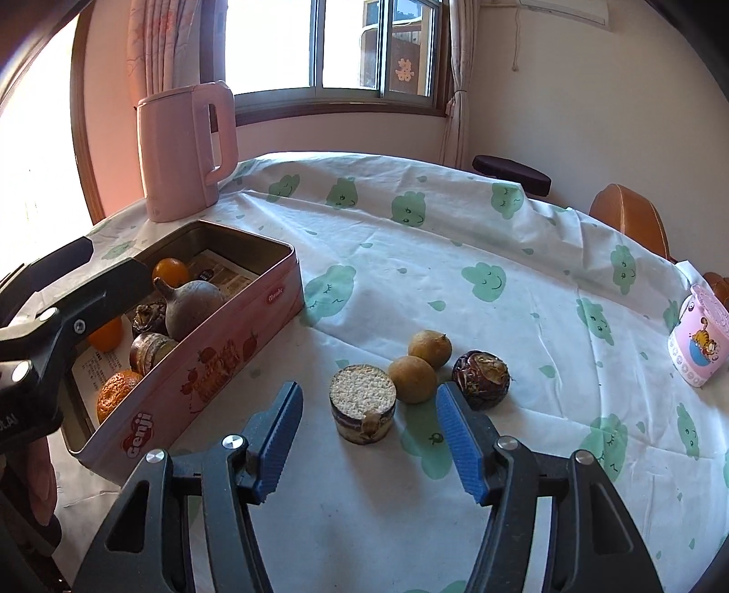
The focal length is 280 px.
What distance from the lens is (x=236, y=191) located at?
39.5 cm

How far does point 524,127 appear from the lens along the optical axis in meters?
1.61

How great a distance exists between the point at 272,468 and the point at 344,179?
351mm

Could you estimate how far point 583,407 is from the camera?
0.14 metres

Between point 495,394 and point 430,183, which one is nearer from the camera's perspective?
point 495,394

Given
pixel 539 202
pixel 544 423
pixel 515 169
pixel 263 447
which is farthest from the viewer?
pixel 515 169

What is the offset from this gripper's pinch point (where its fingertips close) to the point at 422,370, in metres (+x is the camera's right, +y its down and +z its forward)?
(0.029, -0.006, 0.019)

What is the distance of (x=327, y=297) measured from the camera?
21.9 centimetres

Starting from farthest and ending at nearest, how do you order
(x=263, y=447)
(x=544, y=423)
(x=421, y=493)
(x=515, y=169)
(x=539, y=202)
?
(x=515, y=169) → (x=539, y=202) → (x=544, y=423) → (x=421, y=493) → (x=263, y=447)

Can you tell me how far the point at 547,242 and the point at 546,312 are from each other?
0.10 metres

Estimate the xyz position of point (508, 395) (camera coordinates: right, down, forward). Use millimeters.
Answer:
(89, 51, 156)

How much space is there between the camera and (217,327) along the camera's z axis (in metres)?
0.14

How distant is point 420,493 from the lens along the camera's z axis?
0.12 metres

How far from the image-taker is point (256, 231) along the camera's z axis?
0.30 meters

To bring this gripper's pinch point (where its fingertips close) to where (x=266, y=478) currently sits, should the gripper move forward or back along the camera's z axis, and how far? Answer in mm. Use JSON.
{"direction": "back", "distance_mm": 61}

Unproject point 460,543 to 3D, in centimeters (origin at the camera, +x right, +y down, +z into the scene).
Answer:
(4.4, 10.9, 9.5)

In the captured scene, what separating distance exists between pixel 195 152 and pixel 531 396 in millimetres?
495

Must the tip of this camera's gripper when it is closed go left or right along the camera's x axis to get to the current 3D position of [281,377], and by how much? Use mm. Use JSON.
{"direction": "left", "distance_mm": 54}

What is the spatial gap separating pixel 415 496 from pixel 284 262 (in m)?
0.16

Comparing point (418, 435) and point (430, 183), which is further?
point (430, 183)

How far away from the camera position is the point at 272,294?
6.82 inches

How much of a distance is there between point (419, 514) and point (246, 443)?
0.296 ft

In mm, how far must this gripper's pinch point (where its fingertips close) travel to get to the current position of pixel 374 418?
14

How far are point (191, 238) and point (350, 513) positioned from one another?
276 mm

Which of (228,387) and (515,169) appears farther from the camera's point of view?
(515,169)

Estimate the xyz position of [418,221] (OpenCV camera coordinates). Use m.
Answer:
(0.061, -0.110, 0.318)

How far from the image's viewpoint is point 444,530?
0.10 metres
